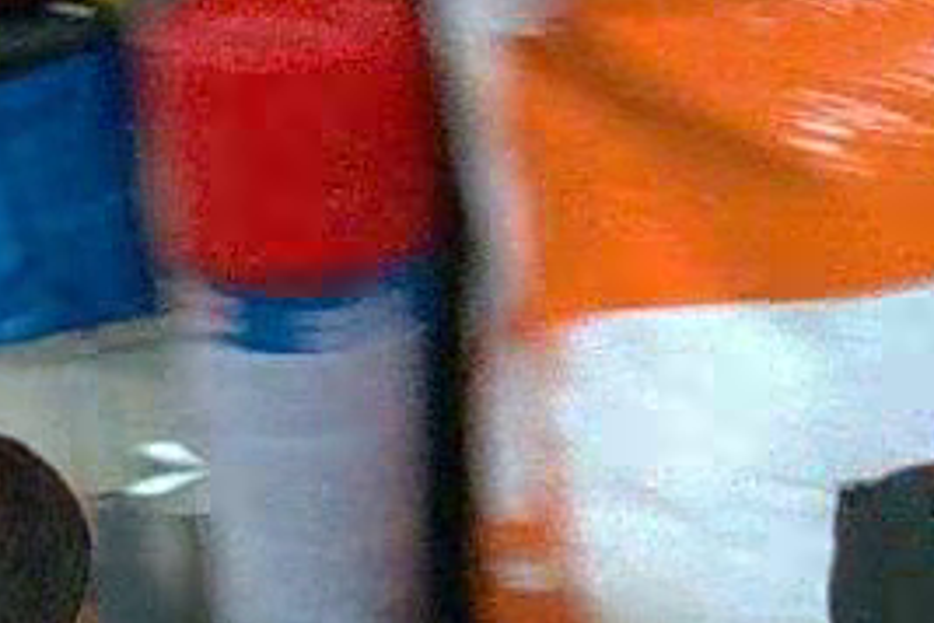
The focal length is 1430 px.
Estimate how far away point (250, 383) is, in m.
0.35
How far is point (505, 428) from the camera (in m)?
0.32
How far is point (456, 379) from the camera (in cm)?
37.3
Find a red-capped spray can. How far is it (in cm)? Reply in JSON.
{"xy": [288, 85], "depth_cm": 30.2}
